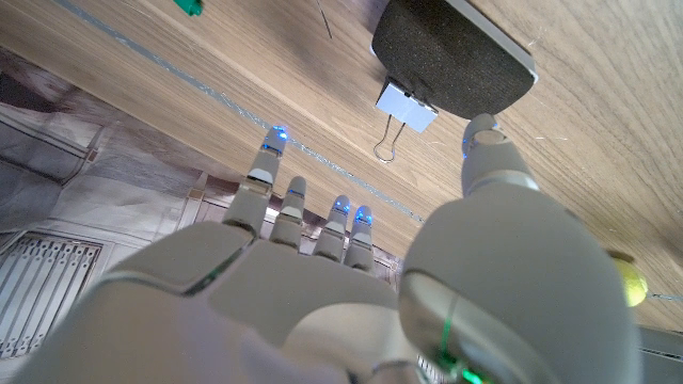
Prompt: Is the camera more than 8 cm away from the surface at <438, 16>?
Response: yes

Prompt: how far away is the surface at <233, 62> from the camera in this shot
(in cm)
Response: 27.4 cm.

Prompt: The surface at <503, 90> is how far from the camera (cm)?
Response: Somewhere near 16.4 cm.

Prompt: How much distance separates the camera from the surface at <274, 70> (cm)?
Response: The surface at <274, 70> sits about 26.4 cm away.

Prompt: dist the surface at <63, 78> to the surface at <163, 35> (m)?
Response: Just about 0.368 m.

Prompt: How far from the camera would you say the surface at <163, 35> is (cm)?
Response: The camera is 27.5 cm from the surface at <163, 35>.

